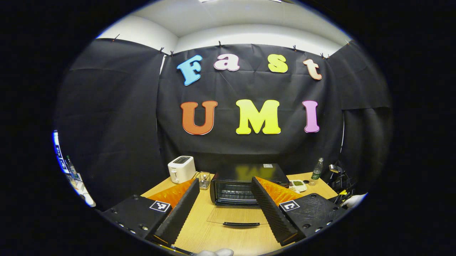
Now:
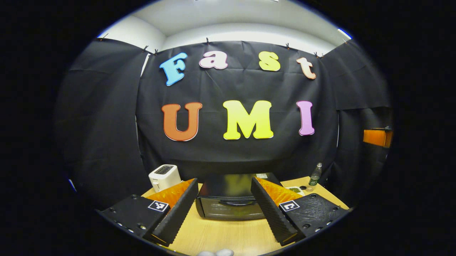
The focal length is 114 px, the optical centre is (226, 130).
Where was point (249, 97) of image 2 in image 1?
[259, 96]
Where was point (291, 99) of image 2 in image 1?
[297, 99]
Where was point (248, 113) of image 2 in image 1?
[258, 111]
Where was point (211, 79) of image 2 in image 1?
[225, 80]
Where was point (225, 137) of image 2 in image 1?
[237, 132]
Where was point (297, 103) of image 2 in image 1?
[303, 102]
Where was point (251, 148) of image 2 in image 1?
[260, 144]
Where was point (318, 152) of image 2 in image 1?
[323, 148]
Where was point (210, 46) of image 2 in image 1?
[222, 49]
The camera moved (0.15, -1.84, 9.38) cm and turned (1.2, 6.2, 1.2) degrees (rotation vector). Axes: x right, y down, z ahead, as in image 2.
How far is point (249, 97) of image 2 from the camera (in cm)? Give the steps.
Match in image 1: (259, 96)
Lens distortion: too large to triangulate
Depth: about 71.4 cm
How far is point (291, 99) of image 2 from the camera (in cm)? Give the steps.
Match in image 1: (297, 99)
Lens distortion: too large to triangulate
Depth: about 67.9 cm
